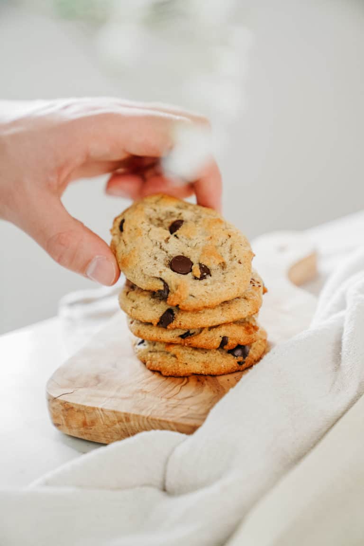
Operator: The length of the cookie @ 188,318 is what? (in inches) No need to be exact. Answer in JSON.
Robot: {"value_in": 3}
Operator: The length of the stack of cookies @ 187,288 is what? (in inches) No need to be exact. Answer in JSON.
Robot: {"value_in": 4}
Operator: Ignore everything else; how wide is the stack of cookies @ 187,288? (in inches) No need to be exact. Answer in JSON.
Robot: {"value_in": 3}
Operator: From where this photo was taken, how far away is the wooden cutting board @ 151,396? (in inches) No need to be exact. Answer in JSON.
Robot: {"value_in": 16}
